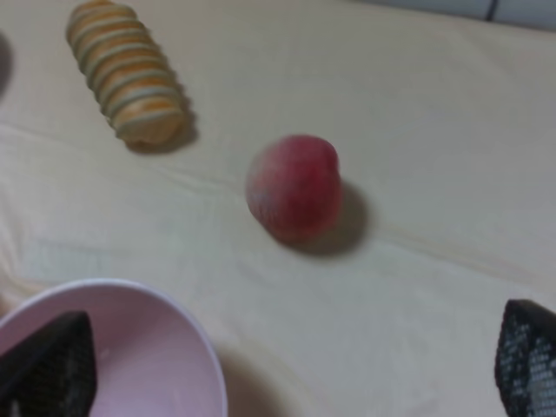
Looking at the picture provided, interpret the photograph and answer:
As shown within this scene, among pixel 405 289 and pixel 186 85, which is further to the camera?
pixel 186 85

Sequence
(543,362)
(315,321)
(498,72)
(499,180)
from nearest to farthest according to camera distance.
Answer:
1. (543,362)
2. (315,321)
3. (499,180)
4. (498,72)

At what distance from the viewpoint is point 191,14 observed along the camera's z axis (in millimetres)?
495

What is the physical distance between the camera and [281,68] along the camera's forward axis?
0.46 metres

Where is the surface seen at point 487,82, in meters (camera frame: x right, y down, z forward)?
(0.174, -0.105, 0.447)

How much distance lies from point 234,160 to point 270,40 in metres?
0.13

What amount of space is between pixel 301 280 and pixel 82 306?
0.478ft

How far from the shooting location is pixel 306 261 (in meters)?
0.38

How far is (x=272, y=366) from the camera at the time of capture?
35.0 cm

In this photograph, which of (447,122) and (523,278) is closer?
(523,278)

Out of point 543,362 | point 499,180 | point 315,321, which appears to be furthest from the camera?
point 499,180

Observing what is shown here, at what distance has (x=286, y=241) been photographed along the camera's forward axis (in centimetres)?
38.9

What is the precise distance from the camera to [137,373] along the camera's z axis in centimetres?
33.9

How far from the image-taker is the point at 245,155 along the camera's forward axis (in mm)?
424

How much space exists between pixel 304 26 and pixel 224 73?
8.8 cm

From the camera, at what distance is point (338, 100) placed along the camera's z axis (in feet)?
1.46

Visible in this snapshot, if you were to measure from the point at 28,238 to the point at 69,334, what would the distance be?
0.32m

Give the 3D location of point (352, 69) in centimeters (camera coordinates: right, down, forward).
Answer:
(6.3, -12.0, 45.9)

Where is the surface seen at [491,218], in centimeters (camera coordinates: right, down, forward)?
(15.5, 0.7, 39.1)

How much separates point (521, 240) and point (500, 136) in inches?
3.50

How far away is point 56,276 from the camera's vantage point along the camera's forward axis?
0.38 metres

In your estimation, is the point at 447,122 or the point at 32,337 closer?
the point at 32,337

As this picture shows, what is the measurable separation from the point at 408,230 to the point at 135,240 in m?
0.20
